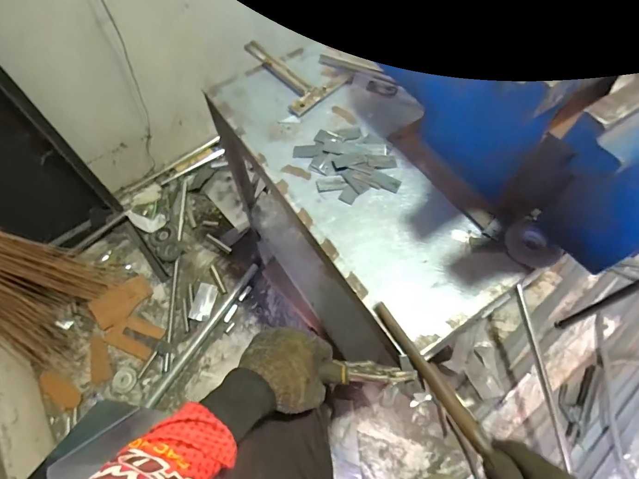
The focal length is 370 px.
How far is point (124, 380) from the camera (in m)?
0.956
